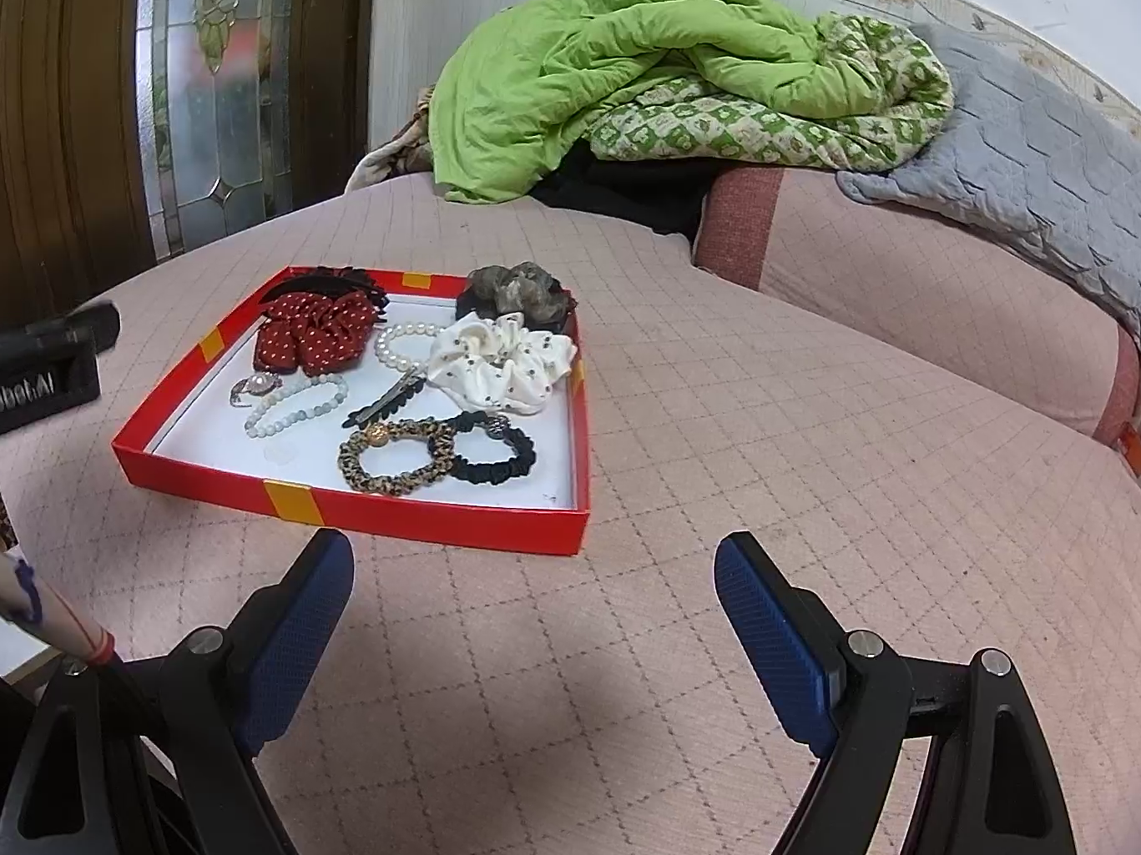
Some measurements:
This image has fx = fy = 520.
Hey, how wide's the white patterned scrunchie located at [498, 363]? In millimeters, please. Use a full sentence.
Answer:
The true width of the white patterned scrunchie located at [498, 363] is 91 mm.
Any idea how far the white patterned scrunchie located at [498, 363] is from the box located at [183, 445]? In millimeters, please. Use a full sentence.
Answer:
The actual distance between the white patterned scrunchie located at [498, 363] and the box located at [183, 445] is close to 214 mm.
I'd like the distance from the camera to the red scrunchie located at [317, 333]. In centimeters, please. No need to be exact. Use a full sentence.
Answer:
From where the picture was taken, the red scrunchie located at [317, 333] is about 33 cm away.
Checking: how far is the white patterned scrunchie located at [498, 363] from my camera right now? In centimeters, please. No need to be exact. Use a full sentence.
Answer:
From the lens, the white patterned scrunchie located at [498, 363] is about 34 cm away.
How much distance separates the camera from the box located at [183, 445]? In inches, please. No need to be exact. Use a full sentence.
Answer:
The depth of the box located at [183, 445] is 10 in.
